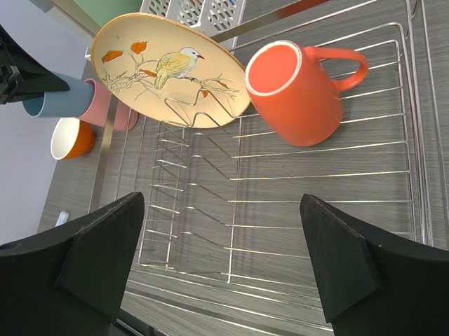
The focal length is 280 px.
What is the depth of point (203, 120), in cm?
41.8
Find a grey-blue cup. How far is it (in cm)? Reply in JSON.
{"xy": [59, 104], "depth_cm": 43.1}
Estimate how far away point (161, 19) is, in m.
0.26
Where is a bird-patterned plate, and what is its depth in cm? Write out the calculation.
Pixel: (163, 68)
Edges: (94, 39), (247, 106)
Size in pixels = sqrt((247 - 94)**2 + (106 - 39)**2) = 167 px
Actual size ~ 19.2 cm
Depth = focal length * actual size / size in pixels = 280 * 19.2 / 167 = 32.2 cm
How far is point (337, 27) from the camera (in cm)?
36.2
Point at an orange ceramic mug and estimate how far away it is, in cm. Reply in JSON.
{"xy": [292, 91], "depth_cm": 23.8}
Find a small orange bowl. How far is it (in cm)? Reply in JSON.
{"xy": [74, 136], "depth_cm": 63.6}
